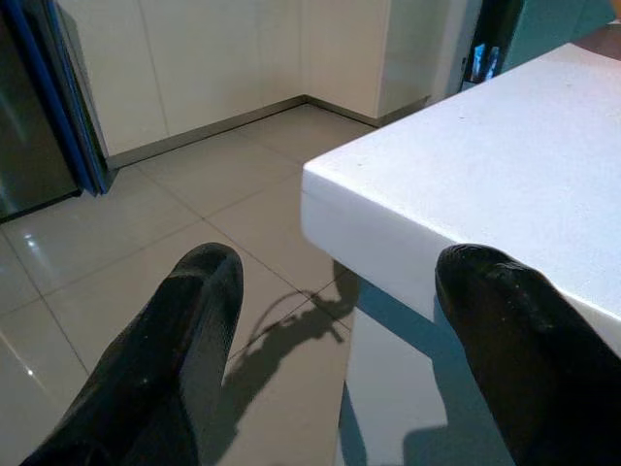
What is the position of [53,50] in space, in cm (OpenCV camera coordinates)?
(-84.1, -59.3, 131.6)

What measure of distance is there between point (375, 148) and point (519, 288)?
0.389 ft

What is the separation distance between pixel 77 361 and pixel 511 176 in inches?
45.00

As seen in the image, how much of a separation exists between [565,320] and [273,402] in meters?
0.92

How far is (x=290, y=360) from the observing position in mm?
988

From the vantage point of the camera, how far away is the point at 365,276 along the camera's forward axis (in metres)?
0.16

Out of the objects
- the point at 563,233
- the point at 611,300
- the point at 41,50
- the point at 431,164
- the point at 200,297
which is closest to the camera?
the point at 200,297

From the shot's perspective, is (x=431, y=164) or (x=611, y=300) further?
(x=431, y=164)

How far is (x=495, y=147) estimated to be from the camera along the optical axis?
18.0 centimetres

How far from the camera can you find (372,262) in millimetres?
158

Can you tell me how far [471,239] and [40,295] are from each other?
1.40 m

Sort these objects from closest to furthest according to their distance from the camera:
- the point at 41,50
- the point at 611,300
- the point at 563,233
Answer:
the point at 611,300 < the point at 563,233 < the point at 41,50

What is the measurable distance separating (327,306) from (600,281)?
1046 millimetres

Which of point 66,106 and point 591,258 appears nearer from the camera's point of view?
point 591,258

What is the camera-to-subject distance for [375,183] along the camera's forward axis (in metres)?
0.16

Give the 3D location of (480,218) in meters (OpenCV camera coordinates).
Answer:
(0.060, -0.003, 0.135)

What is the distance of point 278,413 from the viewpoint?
872 millimetres

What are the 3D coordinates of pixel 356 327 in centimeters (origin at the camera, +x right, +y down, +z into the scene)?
(2.6, 5.2, 20.6)

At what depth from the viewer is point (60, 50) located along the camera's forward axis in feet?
4.35

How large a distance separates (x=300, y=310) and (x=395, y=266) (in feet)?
3.29

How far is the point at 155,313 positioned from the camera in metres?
0.07

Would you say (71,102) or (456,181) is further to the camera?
(71,102)

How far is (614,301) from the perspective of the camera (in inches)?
3.77
